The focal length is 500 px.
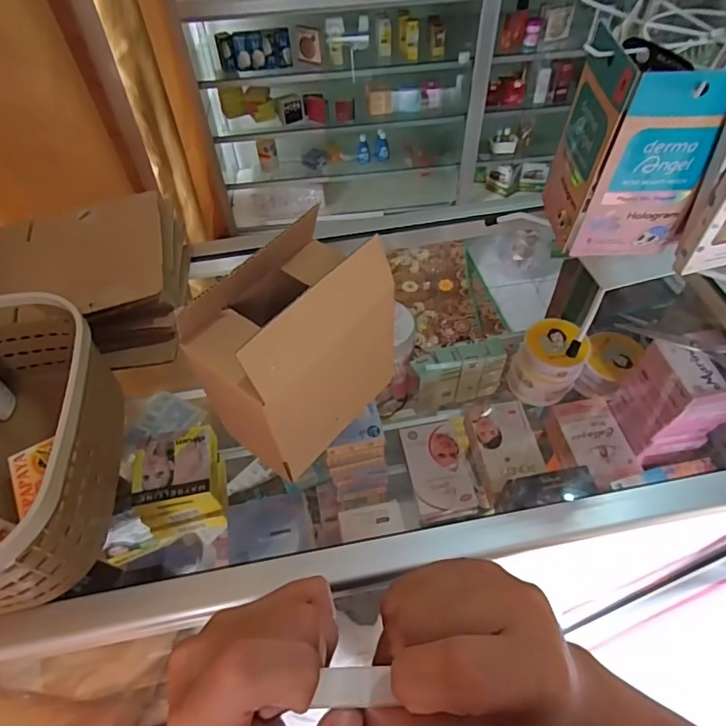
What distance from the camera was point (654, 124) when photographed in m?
0.32

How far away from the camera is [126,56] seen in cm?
100.9

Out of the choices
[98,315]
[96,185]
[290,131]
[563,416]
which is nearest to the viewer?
[98,315]

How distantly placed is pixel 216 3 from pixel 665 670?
2223 mm

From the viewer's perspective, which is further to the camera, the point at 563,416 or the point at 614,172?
the point at 563,416

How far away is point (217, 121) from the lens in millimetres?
1875

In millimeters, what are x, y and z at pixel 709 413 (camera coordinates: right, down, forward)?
(358, 53, 514)

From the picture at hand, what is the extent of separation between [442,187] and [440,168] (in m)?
0.08

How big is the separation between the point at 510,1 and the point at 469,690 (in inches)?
72.42

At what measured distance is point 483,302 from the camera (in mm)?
1859

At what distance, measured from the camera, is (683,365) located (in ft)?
1.67

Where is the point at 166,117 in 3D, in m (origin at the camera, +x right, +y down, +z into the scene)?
(-0.459, -0.574, 1.162)

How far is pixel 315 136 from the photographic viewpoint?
1.77 metres

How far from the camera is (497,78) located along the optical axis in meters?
1.69

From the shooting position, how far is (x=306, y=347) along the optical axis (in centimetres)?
31.1

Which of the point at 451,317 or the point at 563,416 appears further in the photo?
the point at 451,317

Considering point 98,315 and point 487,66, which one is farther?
point 487,66

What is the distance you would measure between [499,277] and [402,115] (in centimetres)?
68.7

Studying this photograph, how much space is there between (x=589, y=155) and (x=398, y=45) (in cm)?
150.2

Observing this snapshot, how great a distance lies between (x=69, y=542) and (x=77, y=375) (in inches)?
4.37

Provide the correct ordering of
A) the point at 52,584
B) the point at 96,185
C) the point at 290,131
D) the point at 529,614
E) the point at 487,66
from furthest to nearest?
the point at 290,131, the point at 487,66, the point at 96,185, the point at 52,584, the point at 529,614

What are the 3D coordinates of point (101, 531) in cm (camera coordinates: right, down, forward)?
(-19.1, 12.3, 36.2)

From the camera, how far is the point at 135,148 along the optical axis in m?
0.86
